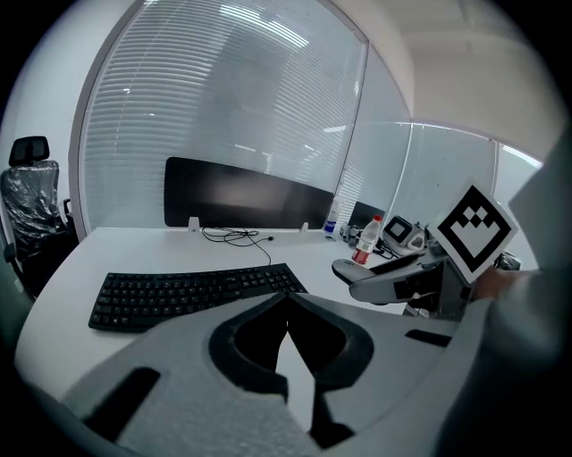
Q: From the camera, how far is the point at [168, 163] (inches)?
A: 12.3
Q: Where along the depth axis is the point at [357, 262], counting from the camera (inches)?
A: 18.8
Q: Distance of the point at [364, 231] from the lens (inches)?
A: 18.3
